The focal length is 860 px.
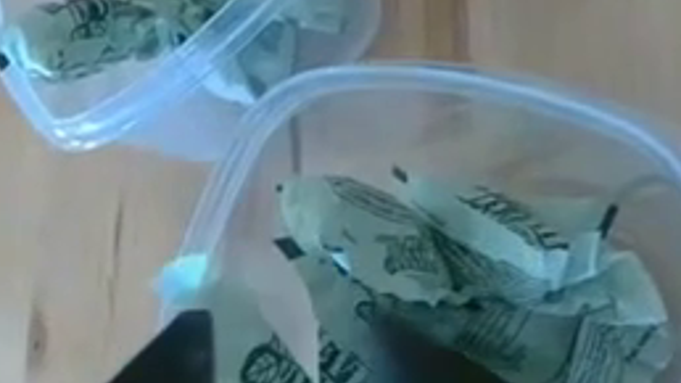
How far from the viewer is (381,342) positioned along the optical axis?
100 mm

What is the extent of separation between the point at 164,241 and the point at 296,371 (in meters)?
0.089

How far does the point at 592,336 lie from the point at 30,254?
6.41 inches

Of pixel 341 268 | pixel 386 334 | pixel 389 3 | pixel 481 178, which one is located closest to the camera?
pixel 386 334

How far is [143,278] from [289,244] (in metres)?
0.086

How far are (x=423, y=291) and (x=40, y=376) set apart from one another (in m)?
0.131

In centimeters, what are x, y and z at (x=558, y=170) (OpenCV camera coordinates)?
(4.4, -0.4, 18.7)

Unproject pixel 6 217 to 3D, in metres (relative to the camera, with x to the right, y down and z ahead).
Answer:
(-0.103, 0.008, 0.253)

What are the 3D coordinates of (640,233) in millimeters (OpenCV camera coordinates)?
(57, 8, 177)

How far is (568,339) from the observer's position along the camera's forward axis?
0.503ft

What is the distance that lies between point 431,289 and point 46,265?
134 mm

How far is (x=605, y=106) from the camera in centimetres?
18.3

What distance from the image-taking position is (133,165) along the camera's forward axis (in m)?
0.236

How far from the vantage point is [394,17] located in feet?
0.694

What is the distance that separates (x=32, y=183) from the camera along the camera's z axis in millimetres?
251

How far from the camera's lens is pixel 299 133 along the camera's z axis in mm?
214

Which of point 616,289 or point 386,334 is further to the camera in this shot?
point 616,289

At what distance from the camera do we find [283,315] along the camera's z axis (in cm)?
15.1

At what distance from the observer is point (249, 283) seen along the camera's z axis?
15.4 cm

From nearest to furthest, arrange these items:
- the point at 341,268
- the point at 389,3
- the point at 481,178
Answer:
the point at 341,268 < the point at 481,178 < the point at 389,3

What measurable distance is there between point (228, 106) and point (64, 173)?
0.238ft

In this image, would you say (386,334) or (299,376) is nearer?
(386,334)
